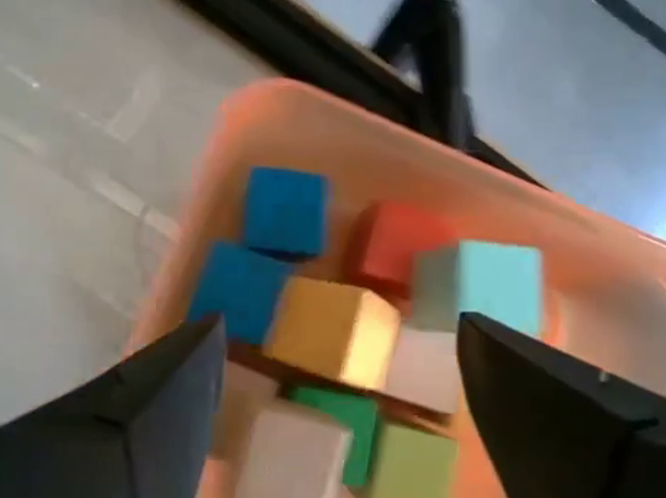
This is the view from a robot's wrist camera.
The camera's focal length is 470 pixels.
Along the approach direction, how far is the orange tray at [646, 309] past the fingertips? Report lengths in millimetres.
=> 80 mm
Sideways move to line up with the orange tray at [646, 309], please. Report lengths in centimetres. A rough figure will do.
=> right by 14 cm
